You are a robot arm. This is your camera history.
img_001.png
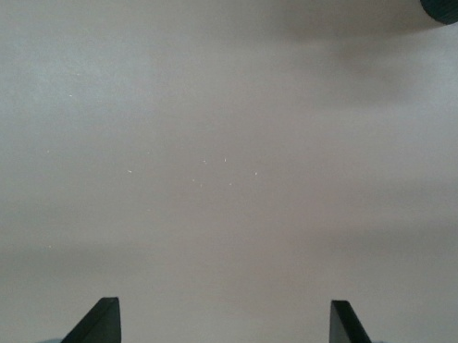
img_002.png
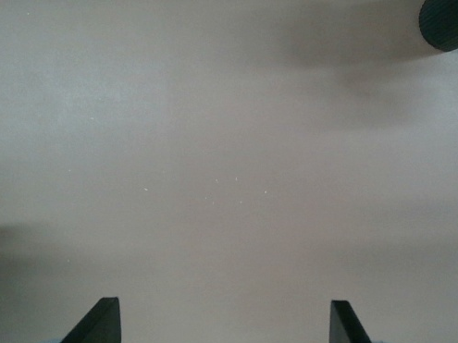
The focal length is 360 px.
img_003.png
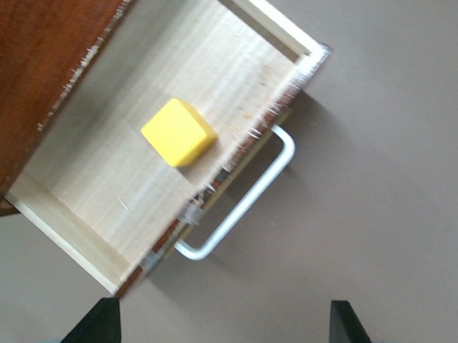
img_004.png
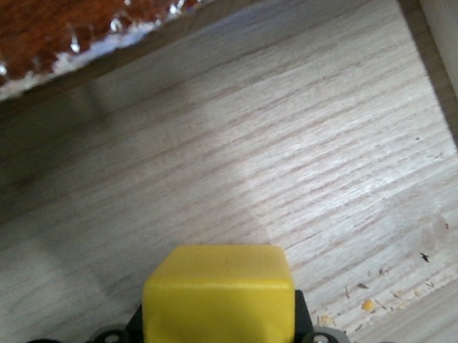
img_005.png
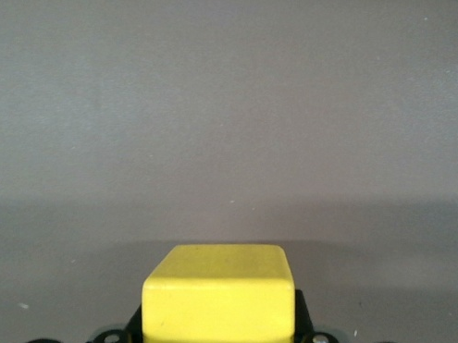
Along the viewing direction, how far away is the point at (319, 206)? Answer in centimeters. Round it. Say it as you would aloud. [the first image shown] Fifty-seven centimetres.
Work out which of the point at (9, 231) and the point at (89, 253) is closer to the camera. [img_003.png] The point at (89, 253).
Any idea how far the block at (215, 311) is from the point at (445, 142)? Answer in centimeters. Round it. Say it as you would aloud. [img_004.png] Fourteen centimetres.
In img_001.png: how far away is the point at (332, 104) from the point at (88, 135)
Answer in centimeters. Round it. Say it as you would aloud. Thirty-eight centimetres.
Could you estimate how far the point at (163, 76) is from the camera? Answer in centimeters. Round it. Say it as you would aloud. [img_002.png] Fifty-eight centimetres.
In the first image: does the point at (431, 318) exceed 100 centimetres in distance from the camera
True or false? False.
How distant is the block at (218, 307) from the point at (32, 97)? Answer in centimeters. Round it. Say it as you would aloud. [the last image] Seventeen centimetres.
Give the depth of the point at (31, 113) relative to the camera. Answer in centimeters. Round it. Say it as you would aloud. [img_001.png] Fifty-seven centimetres.
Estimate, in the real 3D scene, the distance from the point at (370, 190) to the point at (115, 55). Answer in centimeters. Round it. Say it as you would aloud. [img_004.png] Thirteen centimetres.
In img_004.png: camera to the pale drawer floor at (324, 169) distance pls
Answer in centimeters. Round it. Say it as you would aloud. Seventeen centimetres.
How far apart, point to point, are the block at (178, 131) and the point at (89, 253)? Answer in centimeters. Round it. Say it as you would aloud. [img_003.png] Seventeen centimetres.
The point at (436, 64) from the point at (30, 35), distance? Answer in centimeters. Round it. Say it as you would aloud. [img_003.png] Forty-six centimetres.
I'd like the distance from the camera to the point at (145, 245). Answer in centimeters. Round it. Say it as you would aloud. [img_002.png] Sixty-two centimetres.
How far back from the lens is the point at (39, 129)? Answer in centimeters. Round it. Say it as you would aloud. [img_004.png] Sixteen centimetres.
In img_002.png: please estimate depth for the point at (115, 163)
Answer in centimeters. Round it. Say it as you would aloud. Sixty-one centimetres.
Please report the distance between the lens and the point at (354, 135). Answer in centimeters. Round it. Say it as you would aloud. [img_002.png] Fifty-seven centimetres.
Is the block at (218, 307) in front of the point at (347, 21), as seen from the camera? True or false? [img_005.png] True.
